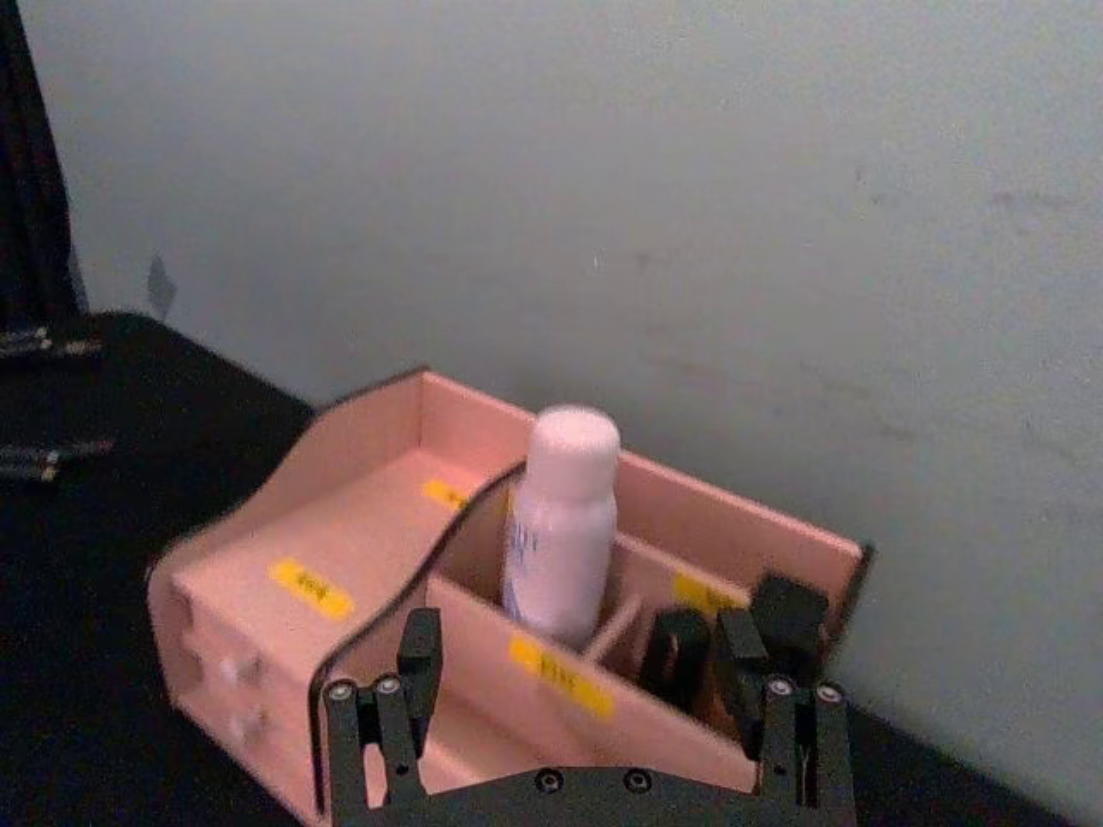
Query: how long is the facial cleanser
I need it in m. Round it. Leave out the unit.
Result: 0.10
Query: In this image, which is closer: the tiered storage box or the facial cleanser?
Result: facial cleanser
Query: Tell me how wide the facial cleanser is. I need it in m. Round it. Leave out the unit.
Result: 0.04
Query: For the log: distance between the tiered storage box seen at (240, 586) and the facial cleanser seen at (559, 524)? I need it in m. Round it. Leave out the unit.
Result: 0.16
